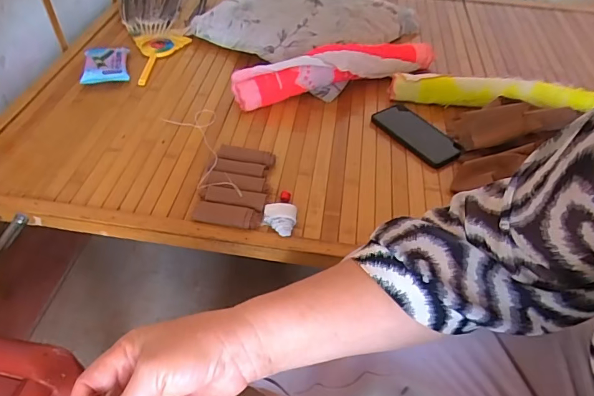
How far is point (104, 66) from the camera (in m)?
0.867
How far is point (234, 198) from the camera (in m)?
0.638
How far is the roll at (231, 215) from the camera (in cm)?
62.4
